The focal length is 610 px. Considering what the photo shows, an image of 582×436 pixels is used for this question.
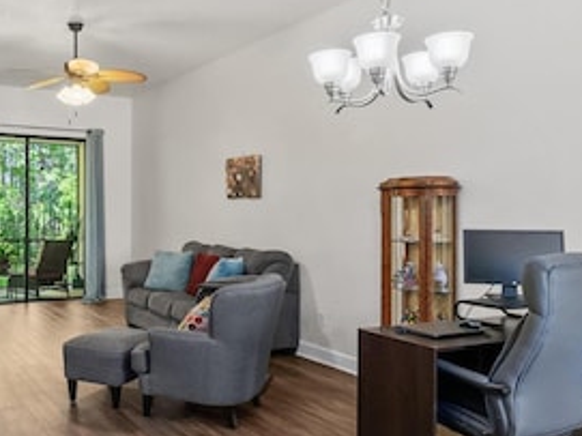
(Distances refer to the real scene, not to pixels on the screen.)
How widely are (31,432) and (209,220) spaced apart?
3990 mm

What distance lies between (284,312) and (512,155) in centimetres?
244

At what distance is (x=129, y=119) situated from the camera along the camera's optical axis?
8914 millimetres

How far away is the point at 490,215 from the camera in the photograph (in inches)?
164

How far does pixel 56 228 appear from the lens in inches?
331

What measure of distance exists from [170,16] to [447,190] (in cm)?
284

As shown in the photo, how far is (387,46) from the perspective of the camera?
2651mm

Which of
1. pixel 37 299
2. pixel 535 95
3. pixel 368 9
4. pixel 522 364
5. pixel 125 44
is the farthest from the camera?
pixel 37 299

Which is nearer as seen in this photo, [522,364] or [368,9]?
[522,364]

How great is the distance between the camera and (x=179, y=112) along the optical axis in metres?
7.71

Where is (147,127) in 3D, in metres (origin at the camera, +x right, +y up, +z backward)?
(-2.10, 1.30, -8.50)

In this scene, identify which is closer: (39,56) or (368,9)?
(368,9)

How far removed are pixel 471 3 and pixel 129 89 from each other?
525cm

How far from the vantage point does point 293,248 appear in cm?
581

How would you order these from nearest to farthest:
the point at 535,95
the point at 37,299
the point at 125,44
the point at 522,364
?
the point at 522,364
the point at 535,95
the point at 125,44
the point at 37,299

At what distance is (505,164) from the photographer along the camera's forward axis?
4.09 m

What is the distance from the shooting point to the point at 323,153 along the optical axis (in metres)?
5.45

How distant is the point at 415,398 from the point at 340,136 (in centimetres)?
295

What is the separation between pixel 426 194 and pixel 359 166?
2.96ft

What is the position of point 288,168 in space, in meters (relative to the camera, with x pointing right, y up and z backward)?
(-0.06, 0.47, -5.85)

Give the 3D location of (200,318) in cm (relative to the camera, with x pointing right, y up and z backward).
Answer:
(-61, -66, -396)

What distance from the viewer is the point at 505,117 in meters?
4.09

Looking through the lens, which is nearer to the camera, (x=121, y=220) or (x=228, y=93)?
(x=228, y=93)
